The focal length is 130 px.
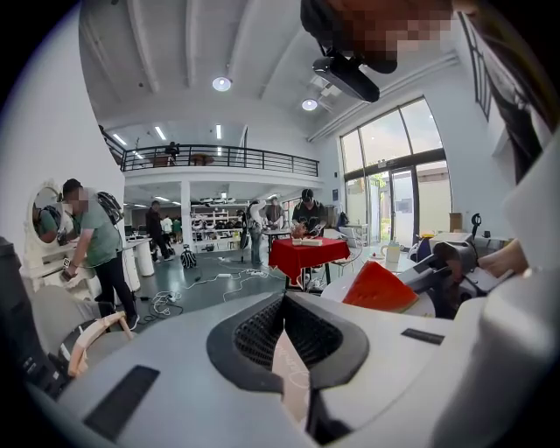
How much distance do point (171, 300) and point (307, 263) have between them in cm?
182.0

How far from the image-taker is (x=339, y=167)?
14.870 feet

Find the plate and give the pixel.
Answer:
(430, 305)

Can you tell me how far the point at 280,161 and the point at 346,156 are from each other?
259.5 cm

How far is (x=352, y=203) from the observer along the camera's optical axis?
454.6 cm

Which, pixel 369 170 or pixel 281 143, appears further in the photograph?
pixel 281 143

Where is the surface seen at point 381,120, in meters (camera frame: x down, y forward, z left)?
(-3.457, 3.012, -3.235)

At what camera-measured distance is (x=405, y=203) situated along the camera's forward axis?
2.936 metres

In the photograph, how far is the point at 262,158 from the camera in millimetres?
4456

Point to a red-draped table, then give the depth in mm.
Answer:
(307, 252), 1284 mm

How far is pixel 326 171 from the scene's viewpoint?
5.081 metres

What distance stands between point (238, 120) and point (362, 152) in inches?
185.68

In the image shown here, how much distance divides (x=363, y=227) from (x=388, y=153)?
246.5 cm

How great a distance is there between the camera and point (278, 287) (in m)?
1.870

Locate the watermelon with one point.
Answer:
(379, 289)

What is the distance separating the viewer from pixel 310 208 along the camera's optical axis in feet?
6.722

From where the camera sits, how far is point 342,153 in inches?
179.46

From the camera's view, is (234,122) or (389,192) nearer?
(389,192)

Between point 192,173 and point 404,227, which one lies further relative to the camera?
point 192,173

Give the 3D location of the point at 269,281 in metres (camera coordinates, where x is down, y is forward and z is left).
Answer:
(0.902, 2.080, 0.217)
